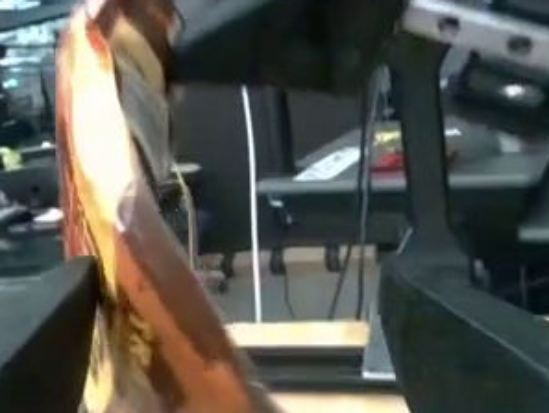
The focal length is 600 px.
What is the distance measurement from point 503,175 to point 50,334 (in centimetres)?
96.2

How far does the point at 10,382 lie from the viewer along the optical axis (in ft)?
0.212

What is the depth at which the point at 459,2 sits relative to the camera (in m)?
0.191

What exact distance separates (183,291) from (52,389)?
0.026 m

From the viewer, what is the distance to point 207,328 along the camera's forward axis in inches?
3.92

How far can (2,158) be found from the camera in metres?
2.623

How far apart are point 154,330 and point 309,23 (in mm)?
111

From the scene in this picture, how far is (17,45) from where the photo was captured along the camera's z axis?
3.896 metres

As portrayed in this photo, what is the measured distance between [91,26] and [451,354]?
91mm

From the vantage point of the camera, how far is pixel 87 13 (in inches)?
4.84

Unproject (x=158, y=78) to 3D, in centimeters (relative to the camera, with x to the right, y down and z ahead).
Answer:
(-2.6, -2.9, 13.2)

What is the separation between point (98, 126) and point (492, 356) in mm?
71

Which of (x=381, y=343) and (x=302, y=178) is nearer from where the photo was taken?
(x=381, y=343)

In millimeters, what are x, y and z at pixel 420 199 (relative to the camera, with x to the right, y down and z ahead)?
(136, -8, 612)

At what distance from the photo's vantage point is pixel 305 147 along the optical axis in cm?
135.7

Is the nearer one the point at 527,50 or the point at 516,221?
the point at 527,50

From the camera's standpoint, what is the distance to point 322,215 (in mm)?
1133

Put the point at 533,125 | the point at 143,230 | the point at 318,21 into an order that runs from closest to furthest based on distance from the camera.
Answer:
1. the point at 143,230
2. the point at 318,21
3. the point at 533,125

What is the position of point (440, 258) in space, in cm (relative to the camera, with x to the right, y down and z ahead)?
(15.6, 4.9, 61.9)

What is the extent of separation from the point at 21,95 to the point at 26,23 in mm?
513

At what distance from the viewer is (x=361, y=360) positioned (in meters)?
0.737

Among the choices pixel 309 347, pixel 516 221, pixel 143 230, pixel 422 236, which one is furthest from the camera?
pixel 516 221

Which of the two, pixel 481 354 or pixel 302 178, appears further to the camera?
pixel 302 178
